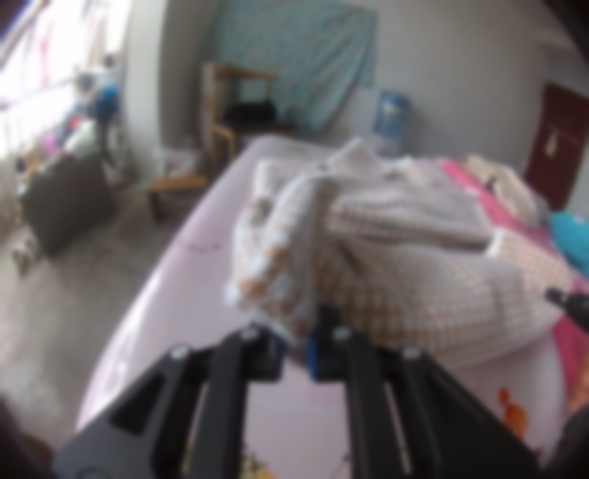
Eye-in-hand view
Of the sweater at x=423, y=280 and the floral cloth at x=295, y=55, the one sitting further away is the floral cloth.
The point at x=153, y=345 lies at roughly 14.6cm from the camera.
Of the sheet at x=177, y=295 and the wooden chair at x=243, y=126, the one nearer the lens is the sheet.
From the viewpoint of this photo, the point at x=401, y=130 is 148.6cm away.
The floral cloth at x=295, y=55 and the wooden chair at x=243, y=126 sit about 90.5cm from each other.
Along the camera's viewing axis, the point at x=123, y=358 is 13.0cm out.
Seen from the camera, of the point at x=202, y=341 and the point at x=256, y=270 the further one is the point at x=202, y=341.
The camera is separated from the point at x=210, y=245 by 24.6cm.
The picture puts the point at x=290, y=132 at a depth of 115.4cm.
